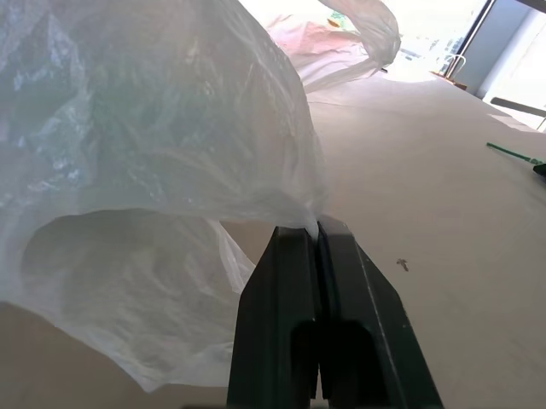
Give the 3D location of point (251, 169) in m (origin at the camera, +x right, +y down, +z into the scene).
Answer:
(-0.005, -0.008, 0.081)

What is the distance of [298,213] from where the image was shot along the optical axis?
8.1 centimetres

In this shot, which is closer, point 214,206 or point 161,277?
point 214,206

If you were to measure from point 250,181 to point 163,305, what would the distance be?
0.186 feet

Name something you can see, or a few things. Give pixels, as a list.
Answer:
- bag film (171, 153)

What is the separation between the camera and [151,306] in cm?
10.8

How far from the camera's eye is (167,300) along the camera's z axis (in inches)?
4.37

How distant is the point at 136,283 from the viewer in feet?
0.367

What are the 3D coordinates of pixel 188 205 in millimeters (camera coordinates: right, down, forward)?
(-21, 0, 82)

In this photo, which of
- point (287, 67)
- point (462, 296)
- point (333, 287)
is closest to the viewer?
point (333, 287)

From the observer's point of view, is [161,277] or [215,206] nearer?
[215,206]

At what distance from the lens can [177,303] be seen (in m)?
0.111

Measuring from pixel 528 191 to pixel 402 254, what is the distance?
21.6 cm

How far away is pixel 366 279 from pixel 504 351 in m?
0.115

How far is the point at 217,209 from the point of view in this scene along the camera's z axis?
8.2 cm

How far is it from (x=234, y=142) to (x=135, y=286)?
2.47 inches

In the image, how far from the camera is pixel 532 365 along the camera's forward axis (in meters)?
0.137

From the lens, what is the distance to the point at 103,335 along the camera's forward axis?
9.7cm
